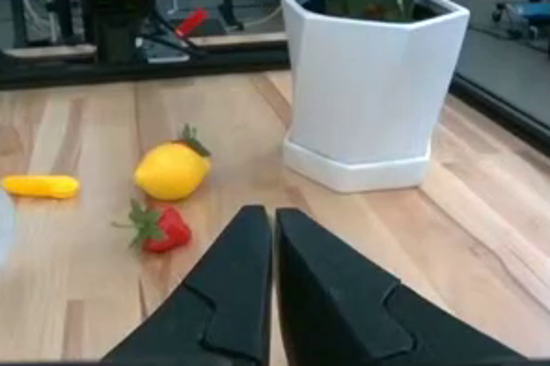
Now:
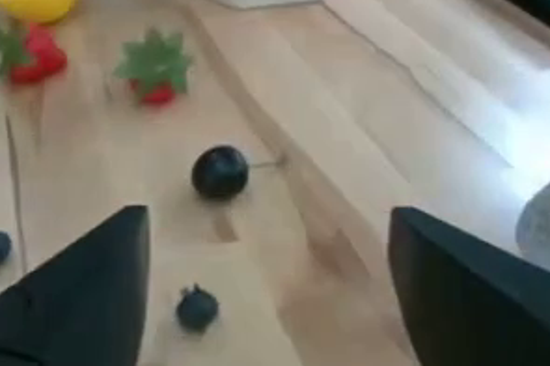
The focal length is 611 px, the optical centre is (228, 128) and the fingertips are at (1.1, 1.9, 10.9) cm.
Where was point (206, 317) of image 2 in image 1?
out of view
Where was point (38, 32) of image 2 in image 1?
[169, 211]
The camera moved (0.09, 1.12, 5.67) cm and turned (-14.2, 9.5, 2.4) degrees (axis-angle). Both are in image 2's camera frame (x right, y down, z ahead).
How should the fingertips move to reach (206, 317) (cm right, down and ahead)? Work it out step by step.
Same point in image 1: out of view, so can't triangulate
Estimated depth ~ 21.8 cm
Right of the camera = (x - centre x) * depth / focal length = (206 - 228) * 21.8 / 611 = -0.8 cm
Down from the camera = (y - centre y) * depth / focal length = (317 - 128) * 21.8 / 611 = 6.7 cm
Offset = (right, down, depth) - fingertips = (-0.8, 6.7, 21.8) - (1.1, 1.9, 10.9) = (-1.9, 4.8, 10.9) cm
If I closed now, would that point be between the fingertips? no
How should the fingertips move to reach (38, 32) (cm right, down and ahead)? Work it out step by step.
Same point in image 1: (169, 211)
Lens distortion: small
Without the rotation = (169, 211) rotated by (14.2, -9.5, -2.4) degrees = (64, 63)
Disparity in y = 63 - 32 = 31 px
Pixels from centre = 63 - 128 = -65 px
Depth = (focal length * move down - pixels from centre * move ahead) / disparity = (611 * 1.12 - (-65) * 5.67) / 31 = (684.32 - (-368.55)) / 31 = 1052.87 / 31 = 34.0 cm
Right of the camera = (x - centre x) * depth / focal length = (38 - 228) * 34.0 / 611 = -10.6 cm
Down from the camera = (y - centre y) * depth / focal length = (32 - 128) * 34.0 / 611 = -5.3 cm
Offset = (right, down, depth) - fingertips = (-10.6, -5.3, 34.0) - (1.1, 1.9, 10.9) = (-11.7, -7.2, 23.1) cm
If I closed now, would that point be between the fingertips? no
